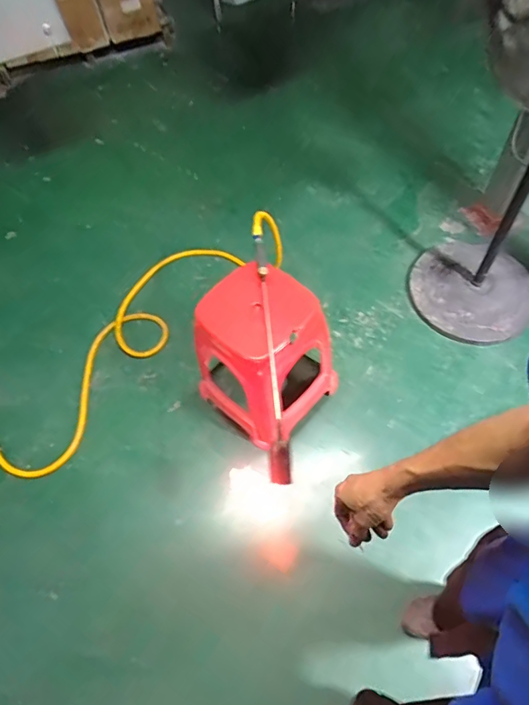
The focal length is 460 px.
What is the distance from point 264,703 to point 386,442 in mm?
782

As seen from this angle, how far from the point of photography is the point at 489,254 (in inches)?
66.39

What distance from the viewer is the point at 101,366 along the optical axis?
1647 mm

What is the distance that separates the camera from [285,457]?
3.320 ft

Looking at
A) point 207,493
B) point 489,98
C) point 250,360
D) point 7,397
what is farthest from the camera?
point 489,98

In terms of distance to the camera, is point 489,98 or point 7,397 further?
point 489,98

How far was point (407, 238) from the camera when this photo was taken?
1867 millimetres

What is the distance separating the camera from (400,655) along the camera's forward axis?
3.822 ft

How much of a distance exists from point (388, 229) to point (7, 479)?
1653 millimetres

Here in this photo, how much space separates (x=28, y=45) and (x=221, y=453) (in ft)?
5.11

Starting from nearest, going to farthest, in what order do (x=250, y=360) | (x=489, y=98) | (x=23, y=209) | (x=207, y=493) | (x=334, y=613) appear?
(x=250, y=360) < (x=334, y=613) < (x=207, y=493) < (x=489, y=98) < (x=23, y=209)

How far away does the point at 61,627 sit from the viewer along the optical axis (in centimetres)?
127.5

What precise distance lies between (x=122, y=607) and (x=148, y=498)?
0.991 feet

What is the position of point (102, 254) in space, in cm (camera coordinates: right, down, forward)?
(-67.3, -40.6, 192.4)

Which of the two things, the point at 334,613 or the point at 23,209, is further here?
the point at 23,209

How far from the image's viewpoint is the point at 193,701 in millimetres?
1187

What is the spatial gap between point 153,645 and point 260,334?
0.90 metres

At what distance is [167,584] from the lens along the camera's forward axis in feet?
4.42

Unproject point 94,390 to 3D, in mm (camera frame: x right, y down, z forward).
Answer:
(-589, 131, 1612)

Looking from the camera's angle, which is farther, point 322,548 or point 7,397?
point 7,397

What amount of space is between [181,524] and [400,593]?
0.66m

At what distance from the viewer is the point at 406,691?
1.09 m

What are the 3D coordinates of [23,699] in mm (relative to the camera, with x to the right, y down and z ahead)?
(-608, 877, 1173)
